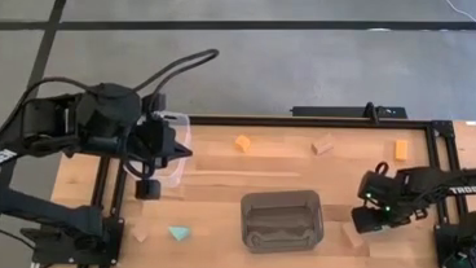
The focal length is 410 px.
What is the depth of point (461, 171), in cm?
78.0
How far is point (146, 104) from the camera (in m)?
0.697
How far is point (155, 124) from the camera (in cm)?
63.6
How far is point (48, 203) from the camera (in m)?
0.839
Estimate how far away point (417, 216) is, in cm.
99.4
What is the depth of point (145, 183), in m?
0.678
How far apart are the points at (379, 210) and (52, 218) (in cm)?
72.4
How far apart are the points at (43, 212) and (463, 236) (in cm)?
88.7
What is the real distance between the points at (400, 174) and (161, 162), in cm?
50.4
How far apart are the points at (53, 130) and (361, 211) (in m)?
0.673
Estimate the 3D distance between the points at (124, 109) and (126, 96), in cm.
2.4
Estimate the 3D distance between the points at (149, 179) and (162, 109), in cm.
12.0
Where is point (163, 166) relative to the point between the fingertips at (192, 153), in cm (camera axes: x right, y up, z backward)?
-3.6, -2.8, 6.5
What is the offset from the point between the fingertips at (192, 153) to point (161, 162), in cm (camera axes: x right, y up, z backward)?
-3.9, -2.1, 6.8
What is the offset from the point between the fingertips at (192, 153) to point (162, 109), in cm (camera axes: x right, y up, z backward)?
-3.5, 6.7, 7.5
